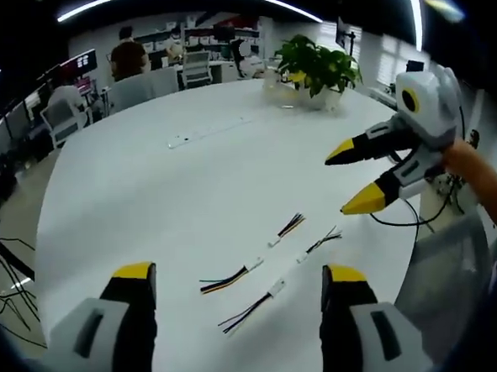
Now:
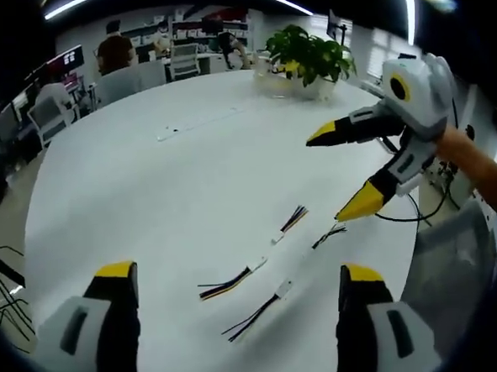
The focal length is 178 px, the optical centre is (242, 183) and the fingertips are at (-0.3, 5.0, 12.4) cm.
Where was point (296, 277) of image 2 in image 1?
[289, 278]
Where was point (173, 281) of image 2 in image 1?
[178, 276]
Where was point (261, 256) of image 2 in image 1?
[257, 256]
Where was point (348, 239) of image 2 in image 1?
[343, 245]
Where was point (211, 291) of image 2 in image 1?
[210, 286]
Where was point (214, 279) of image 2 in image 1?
[214, 275]
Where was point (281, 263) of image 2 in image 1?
[276, 264]
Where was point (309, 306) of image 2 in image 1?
[301, 305]
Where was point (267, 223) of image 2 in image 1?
[266, 227]
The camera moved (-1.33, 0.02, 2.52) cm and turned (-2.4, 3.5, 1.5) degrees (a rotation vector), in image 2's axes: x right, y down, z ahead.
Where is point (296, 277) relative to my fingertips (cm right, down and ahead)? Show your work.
Match in image 1: (289, 278)
Lens distortion: significant, but it mostly cancels in the depth
Corrected for the turn = (289, 278) rotated by (2.4, -3.5, -1.5) degrees = (279, 266)
Parallax in x = 279 - 296 = -17 px
Pixels from centre = 279 - 242 = 37 px
Depth = (focal length * move right - pixels from centre * move ahead) / parallax = (178 * (-1.33) - 37 * 2.52) / (-17) = (-236.74 - 93.24) / (-17) = -329.98 / (-17) = 19.4 cm
Right of the camera ≈ 6.8 cm
Down from the camera ≈ 11.9 cm
From the fingertips = (right, down, depth) - fingertips = (6.8, 11.9, 19.4) - (-0.3, 5.0, 12.4) = (7.1, 6.9, 7.0) cm
Would the fingertips close on that exact spot? no
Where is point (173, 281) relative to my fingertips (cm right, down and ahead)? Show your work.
Match in image 1: (178, 276)
Lens distortion: too large to triangulate
Estimated depth ≈ 17.9 cm
Right of the camera ≈ -8.3 cm
Down from the camera ≈ 11.9 cm
From the fingertips = (right, down, depth) - fingertips = (-8.3, 11.9, 17.9) - (-0.3, 5.0, 12.4) = (-8.0, 6.9, 5.5) cm
Would the fingertips close on that exact spot? no
